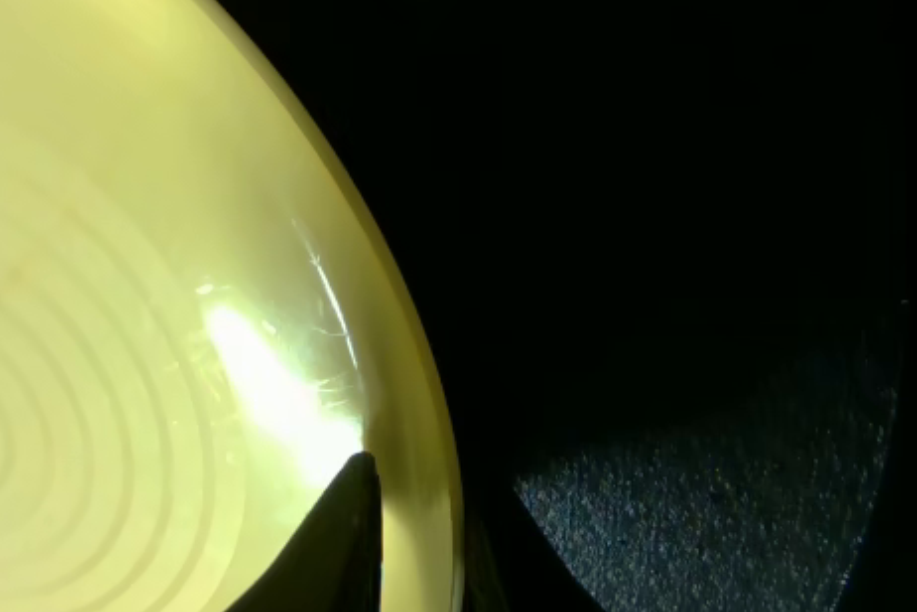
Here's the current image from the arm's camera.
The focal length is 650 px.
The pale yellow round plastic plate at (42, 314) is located 67 mm from the end effector's fingertips.
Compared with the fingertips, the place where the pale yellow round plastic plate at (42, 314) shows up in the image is higher.
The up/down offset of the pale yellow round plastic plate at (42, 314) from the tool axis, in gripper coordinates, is 21 mm up.
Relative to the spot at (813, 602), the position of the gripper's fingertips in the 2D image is higher.
